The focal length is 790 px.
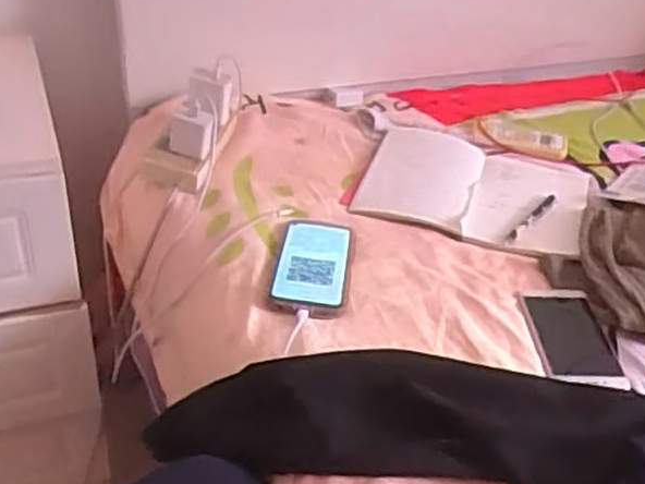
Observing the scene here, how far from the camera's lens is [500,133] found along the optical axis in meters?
1.099

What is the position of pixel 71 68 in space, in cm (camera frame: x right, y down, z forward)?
(-41.2, -28.5, 129.5)

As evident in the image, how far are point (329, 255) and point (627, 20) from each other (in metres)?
0.916

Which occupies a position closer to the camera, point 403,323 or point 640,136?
point 403,323

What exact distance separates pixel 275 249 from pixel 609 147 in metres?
0.533

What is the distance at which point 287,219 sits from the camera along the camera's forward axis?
2.941ft

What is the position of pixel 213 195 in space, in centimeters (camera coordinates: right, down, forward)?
(-12.9, -5.4, 92.7)

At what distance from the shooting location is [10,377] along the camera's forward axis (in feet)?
2.939

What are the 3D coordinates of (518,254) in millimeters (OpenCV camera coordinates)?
(219, 14, 882)

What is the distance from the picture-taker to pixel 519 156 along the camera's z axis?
1.059 metres

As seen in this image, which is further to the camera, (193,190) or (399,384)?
(193,190)

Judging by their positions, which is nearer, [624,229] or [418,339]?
[418,339]

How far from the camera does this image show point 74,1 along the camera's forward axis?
3.999 feet

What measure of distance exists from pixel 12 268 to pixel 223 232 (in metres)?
0.229

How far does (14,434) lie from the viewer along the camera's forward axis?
3.072 feet

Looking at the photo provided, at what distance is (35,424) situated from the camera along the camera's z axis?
94.2 cm

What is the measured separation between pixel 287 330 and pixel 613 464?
0.305 m

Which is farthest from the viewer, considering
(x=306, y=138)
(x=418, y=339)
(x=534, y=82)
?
(x=534, y=82)

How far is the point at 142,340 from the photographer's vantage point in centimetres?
87.8

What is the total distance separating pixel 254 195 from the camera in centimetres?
92.1

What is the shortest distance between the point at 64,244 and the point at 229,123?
285 mm

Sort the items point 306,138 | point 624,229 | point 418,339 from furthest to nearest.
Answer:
point 306,138
point 624,229
point 418,339

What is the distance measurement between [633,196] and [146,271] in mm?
602
